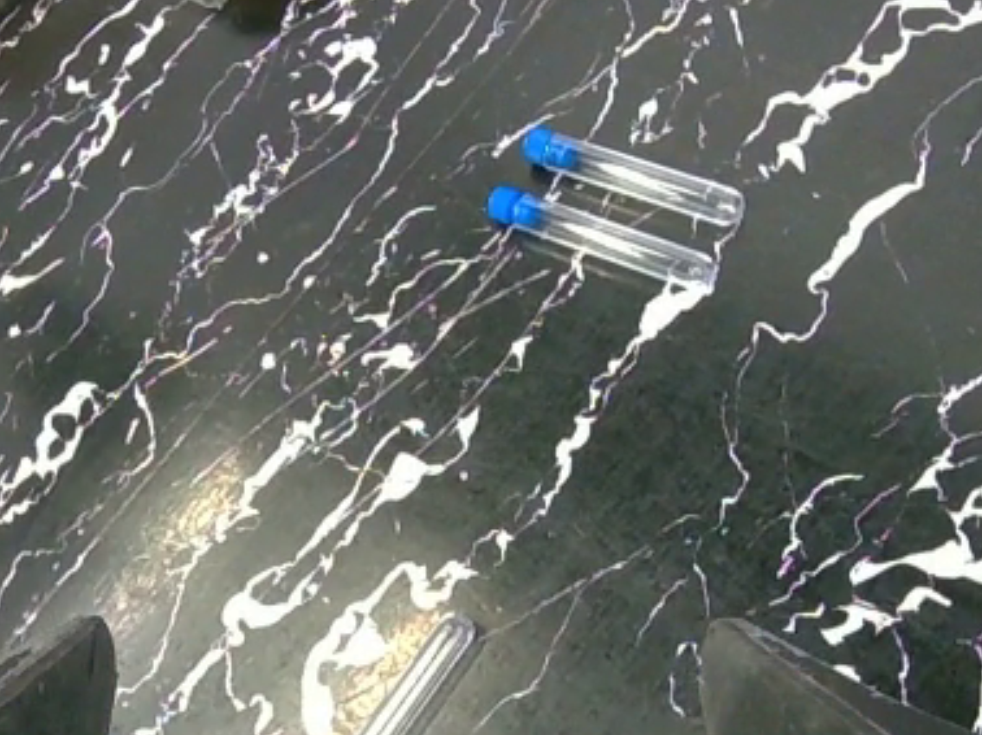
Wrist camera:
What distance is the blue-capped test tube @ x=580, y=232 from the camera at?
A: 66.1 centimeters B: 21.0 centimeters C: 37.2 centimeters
C
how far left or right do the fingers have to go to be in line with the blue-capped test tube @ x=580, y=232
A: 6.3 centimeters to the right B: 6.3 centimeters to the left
A
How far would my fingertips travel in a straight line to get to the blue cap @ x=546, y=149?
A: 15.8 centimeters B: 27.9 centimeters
B
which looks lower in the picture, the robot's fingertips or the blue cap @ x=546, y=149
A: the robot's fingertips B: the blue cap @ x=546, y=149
A
